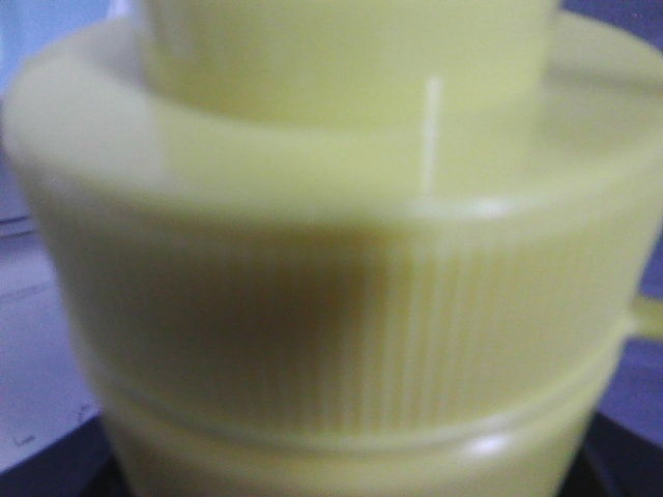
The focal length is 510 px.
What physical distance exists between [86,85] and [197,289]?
0.545 feet

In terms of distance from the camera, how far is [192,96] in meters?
0.21

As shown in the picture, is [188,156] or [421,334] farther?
[188,156]

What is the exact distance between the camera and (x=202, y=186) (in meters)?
0.10

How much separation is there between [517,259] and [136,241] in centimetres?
11.0

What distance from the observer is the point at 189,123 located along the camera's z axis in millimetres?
199

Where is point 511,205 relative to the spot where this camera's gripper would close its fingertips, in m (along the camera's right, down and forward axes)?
(0.054, -0.042, 0.043)

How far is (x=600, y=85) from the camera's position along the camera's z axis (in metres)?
0.27

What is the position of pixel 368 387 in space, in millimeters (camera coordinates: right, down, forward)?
(8, 32, 108)

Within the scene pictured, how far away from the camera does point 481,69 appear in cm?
22.9

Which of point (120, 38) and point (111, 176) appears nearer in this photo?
point (111, 176)

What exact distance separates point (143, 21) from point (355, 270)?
20.9cm

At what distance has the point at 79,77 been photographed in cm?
20.7

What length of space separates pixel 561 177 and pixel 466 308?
0.12 metres

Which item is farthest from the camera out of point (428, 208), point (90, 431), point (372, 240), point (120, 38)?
point (120, 38)

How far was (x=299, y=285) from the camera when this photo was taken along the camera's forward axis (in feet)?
0.24

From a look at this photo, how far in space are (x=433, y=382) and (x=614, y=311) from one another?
0.17m

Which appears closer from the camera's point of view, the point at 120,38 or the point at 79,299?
the point at 79,299

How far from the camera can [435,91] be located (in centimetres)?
21.0

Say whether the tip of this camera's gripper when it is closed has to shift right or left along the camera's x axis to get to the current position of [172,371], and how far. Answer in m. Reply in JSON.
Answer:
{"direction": "left", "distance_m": 0.026}

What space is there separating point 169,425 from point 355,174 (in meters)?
0.11

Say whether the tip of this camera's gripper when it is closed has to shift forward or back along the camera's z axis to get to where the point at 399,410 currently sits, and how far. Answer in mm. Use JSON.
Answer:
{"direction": "back", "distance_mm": 23}

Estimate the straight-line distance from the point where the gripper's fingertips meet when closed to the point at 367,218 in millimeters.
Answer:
44

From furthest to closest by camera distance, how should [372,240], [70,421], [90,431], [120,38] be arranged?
[70,421], [120,38], [372,240], [90,431]

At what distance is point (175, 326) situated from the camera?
75 mm

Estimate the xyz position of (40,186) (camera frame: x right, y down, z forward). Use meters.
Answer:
(-0.104, -0.018, 0.186)

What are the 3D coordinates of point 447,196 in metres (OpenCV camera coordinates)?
(0.039, -0.013, 0.167)
